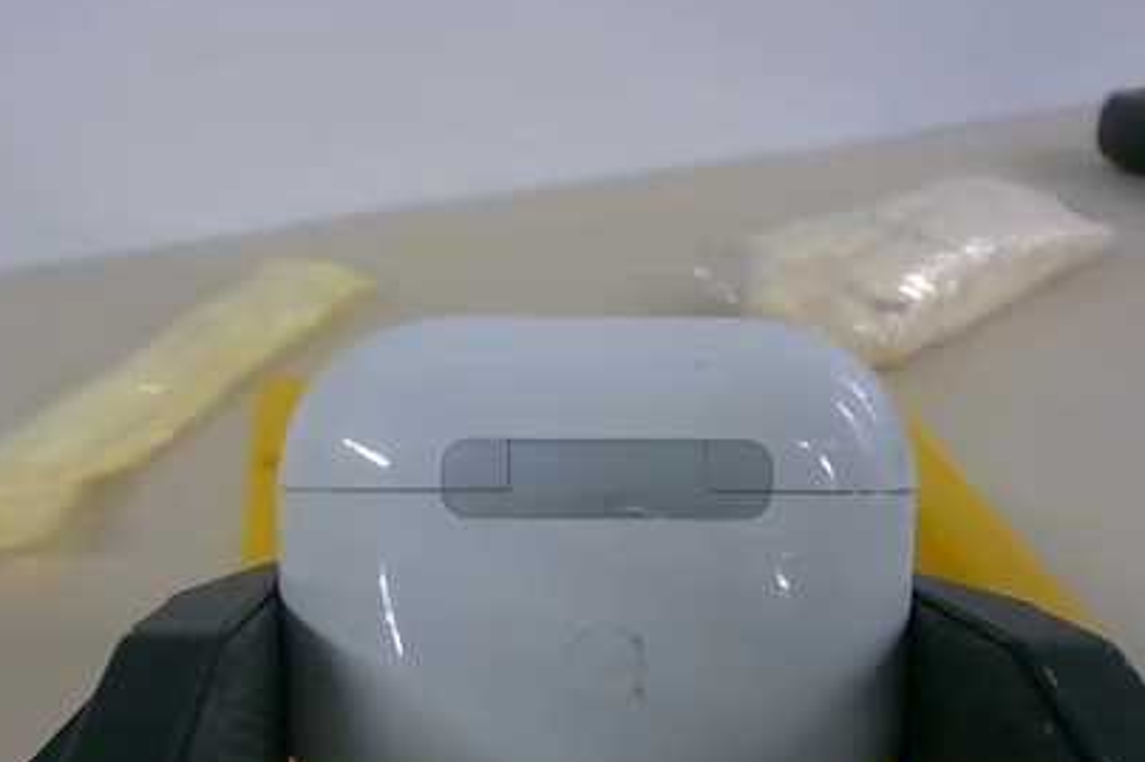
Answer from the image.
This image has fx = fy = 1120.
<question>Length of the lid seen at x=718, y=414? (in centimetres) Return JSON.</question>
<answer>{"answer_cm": 4.8}</answer>
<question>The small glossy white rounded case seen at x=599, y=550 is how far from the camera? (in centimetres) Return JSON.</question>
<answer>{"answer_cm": 8.6}</answer>
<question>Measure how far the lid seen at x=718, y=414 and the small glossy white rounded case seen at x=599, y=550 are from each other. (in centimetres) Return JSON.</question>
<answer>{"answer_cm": 1.4}</answer>
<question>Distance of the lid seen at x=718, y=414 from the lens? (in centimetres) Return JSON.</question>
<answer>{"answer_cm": 8.7}</answer>
